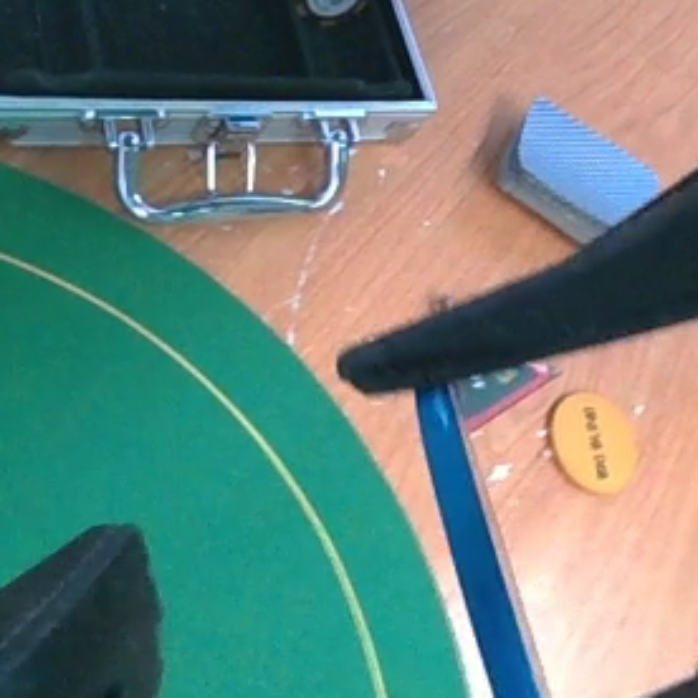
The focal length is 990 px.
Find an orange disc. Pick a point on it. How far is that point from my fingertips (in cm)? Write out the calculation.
Where the fingertips would meet: pixel (461, 587), depth ≈ 9.5 cm
Orange disc: pixel (595, 441), depth ≈ 46.9 cm
Ahead = object depth - fingertip depth = 46.9 - 9.5 = 37.4 cm
Right of the fingertips ≈ 6.9 cm
Down from the fingertips ≈ 6.7 cm
Total distance = √(ahead² + right² + down²) = √(37.4² + 6.9² + 6.7²) = 38.6 cm
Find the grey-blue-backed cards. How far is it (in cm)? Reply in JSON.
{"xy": [572, 165], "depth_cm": 51.4}
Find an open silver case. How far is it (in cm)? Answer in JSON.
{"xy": [190, 97], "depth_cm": 40.6}
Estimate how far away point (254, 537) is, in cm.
36.7
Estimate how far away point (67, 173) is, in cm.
39.9
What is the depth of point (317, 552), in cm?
37.6
